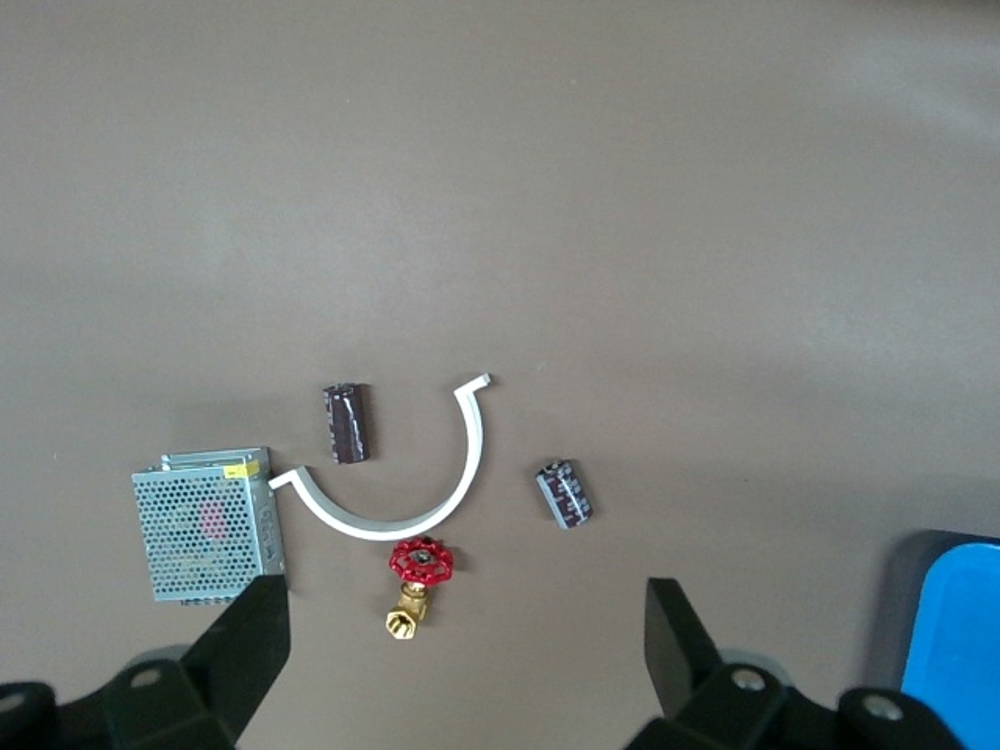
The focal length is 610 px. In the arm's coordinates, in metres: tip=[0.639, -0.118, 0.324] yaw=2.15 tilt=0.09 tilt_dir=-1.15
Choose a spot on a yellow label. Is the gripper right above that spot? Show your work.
Yellow label: pixel (241, 469)
Going straight down, the gripper lands at: (528, 428)
Gap right in the picture ≈ -0.225 m
Gap up in the picture ≈ -0.026 m
Picture right, in the arm's axes = (cos(yaw), sin(yaw)) = (cos(2.15), sin(2.15)) = (-0.547, 0.837)
Picture up, in the arm's axes = (-sin(yaw), cos(yaw)) = (-0.837, -0.547)
Move = gap right × picture right + gap up × picture up = -0.225 × (-0.547, 0.837) + (-0.026) × (-0.837, -0.547) = (0.145, -0.174) m
New position = tip + move = (0.639, -0.118) + (0.145, -0.174) = (0.784, -0.292) m
Distance to move = √(0.145² + (-0.174)²) = 0.226 m
Lined up (within 0.02 m)? 0.226 ≥ 0.02, so no
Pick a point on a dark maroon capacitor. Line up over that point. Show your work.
Dark maroon capacitor: pixel (346, 410)
Going straight down, the gripper lands at: (528, 428)
Gap right in the picture ≈ -0.142 m
Gap up in the picture ≈ 0.019 m
Picture right, in the arm's axes = (cos(yaw), sin(yaw)) = (cos(2.15), sin(2.15)) = (-0.547, 0.837)
Picture up, in the arm's axes = (-sin(yaw), cos(yaw)) = (-0.837, -0.547)
Move = gap right × picture right + gap up × picture up = -0.142 × (-0.547, 0.837) + 0.019 × (-0.837, -0.547) = (0.062, -0.129) m
New position = tip + move = (0.639, -0.118) + (0.062, -0.129) = (0.701, -0.247) m
Distance to move = √(0.062² + (-0.129)²) = 0.143 m
Already lined up (within 0.02 m)? 0.143 ≥ 0.02, so no
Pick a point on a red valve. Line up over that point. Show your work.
Red valve: pixel (422, 561)
Going straight down, the gripper lands at: (528, 428)
Gap right in the picture ≈ -0.084 m
Gap up in the picture ≈ -0.101 m
Picture right, in the arm's axes = (cos(yaw), sin(yaw)) = (cos(2.15), sin(2.15)) = (-0.547, 0.837)
Picture up, in the arm's axes = (-sin(yaw), cos(yaw)) = (-0.837, -0.547)
Move = gap right × picture right + gap up × picture up = -0.084 × (-0.547, 0.837) + (-0.101) × (-0.837, -0.547) = (0.130, -0.015) m
New position = tip + move = (0.639, -0.118) + (0.130, -0.015) = (0.769, -0.133) m
Distance to move = √(0.130² + (-0.015)²) = 0.131 m
Already lined up (within 0.02 m)? 0.131 ≥ 0.02, so no
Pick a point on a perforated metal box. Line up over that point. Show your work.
Perforated metal box: pixel (207, 503)
Going straight down, the gripper lands at: (528, 428)
Gap right in the picture ≈ -0.257 m
Gap up in the picture ≈ -0.054 m
Picture right, in the arm's axes = (cos(yaw), sin(yaw)) = (cos(2.15), sin(2.15)) = (-0.547, 0.837)
Picture up, in the arm's axes = (-sin(yaw), cos(yaw)) = (-0.837, -0.547)
Move = gap right × picture right + gap up × picture up = -0.257 × (-0.547, 0.837) + (-0.054) × (-0.837, -0.547) = (0.186, -0.186) m
New position = tip + move = (0.639, -0.118) + (0.186, -0.186) = (0.825, -0.304) m
Distance to move = √(0.186² + (-0.186)²) = 0.263 m
Already lined up (within 0.02 m)? 0.263 ≥ 0.02, so no
